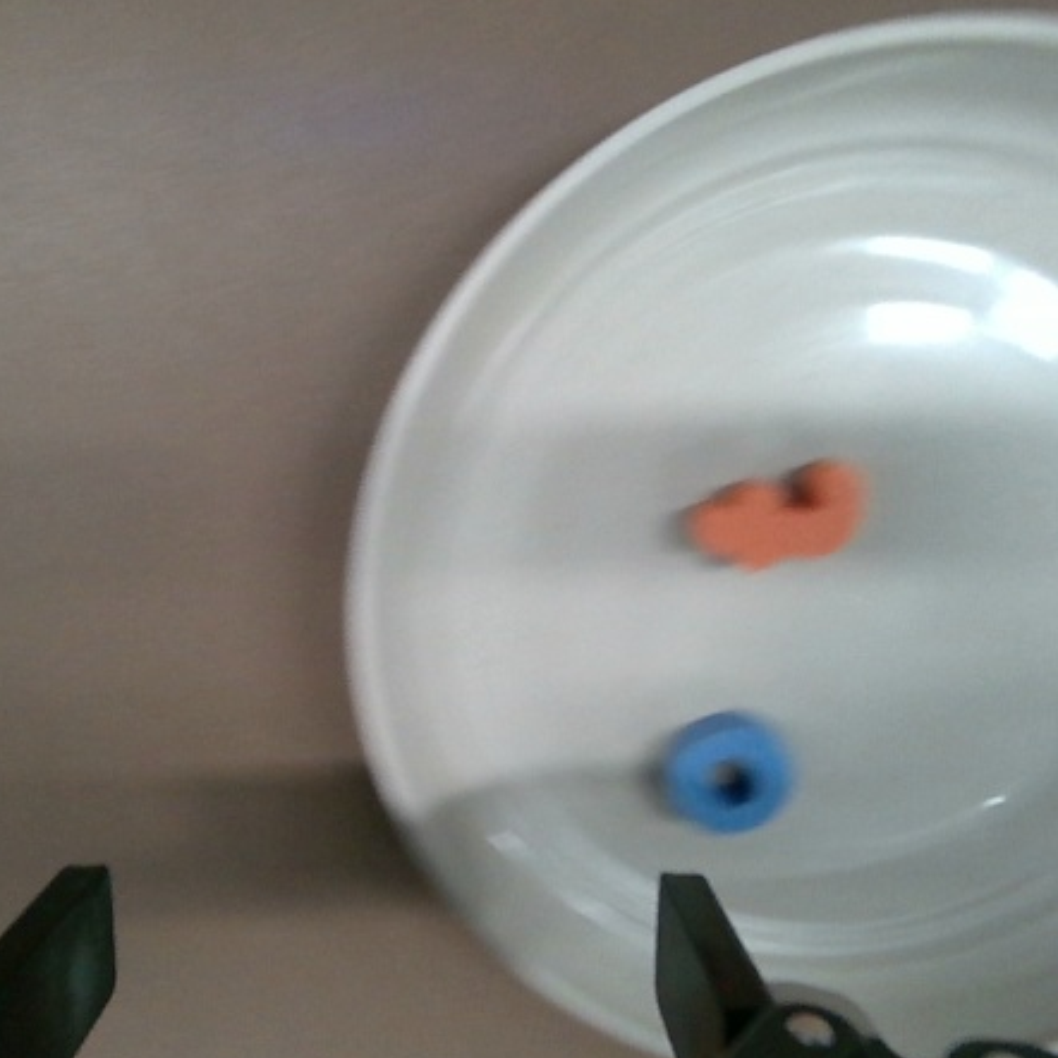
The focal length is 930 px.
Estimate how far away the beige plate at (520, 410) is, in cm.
18.0
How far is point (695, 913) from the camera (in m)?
0.132
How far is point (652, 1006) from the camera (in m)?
0.193
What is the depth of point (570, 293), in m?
0.165
